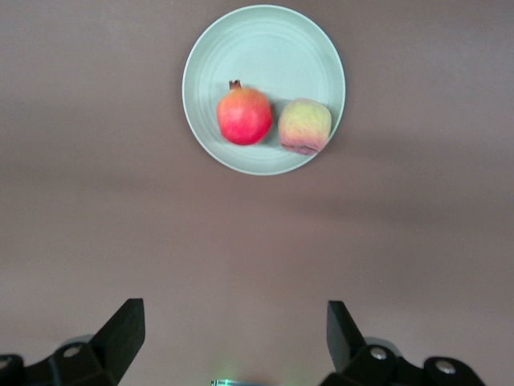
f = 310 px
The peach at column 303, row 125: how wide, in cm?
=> roughly 7.2 centimetres
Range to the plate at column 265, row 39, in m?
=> roughly 0.427 metres
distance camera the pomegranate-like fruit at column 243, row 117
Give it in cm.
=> roughly 38.5 centimetres
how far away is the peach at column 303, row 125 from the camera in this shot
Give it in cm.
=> roughly 40.5 centimetres
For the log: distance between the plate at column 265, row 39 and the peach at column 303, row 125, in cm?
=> roughly 13.4 centimetres
